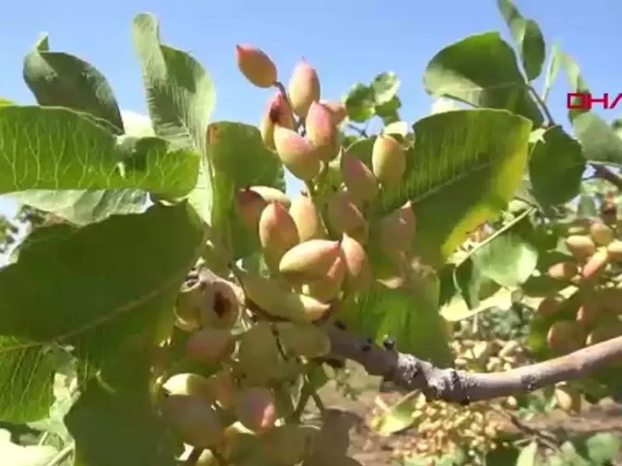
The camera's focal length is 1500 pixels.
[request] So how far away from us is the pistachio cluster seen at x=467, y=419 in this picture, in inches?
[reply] Somewhere near 44.6 inches.
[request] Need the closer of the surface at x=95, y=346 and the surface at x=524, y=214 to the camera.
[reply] That would be the surface at x=95, y=346.
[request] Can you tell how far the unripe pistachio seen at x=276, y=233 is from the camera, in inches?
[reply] Around 21.3 inches.
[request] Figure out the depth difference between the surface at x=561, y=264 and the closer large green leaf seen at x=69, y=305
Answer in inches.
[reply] 9.7 inches.
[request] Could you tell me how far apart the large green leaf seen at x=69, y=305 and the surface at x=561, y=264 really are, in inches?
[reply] Estimated: 12.8 inches.
